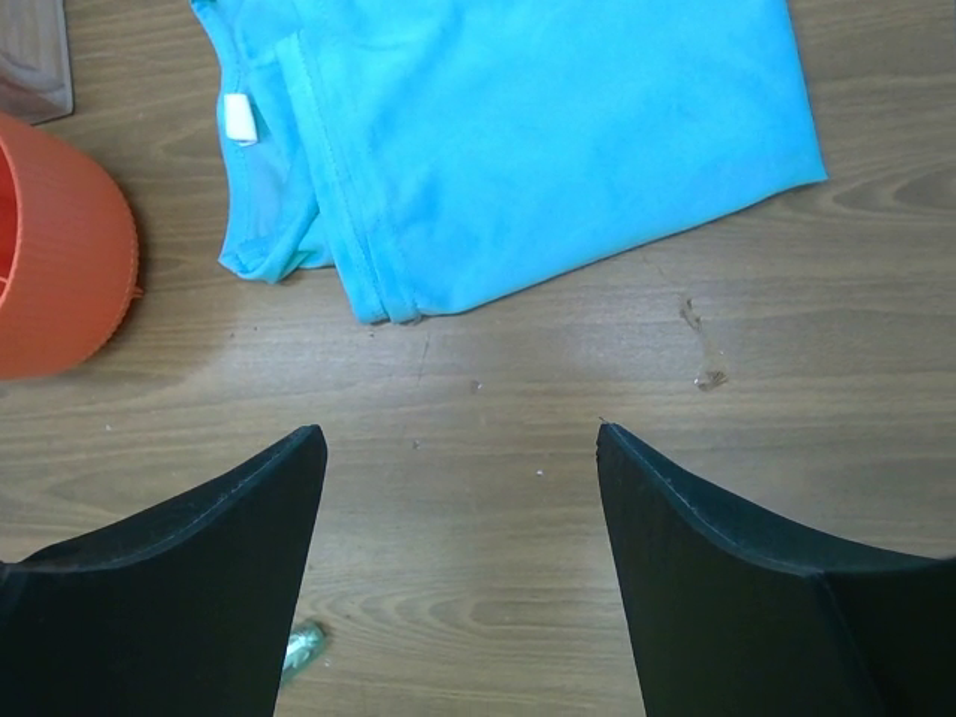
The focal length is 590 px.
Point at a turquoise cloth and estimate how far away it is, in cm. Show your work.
Position in the image: (459, 153)
Edge pixels: (226, 161), (820, 161)
Size in pixels = 820 - 226 = 594 px
Physical size ≈ 32.7 cm
Distance = focal length · physical size / size in pixels = 590 · 32.7 / 594 = 32.5 cm
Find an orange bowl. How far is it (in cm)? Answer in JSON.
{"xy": [67, 230], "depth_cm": 28.4}
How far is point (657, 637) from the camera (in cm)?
10.0
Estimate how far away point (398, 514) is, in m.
0.334
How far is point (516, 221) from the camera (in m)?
0.307
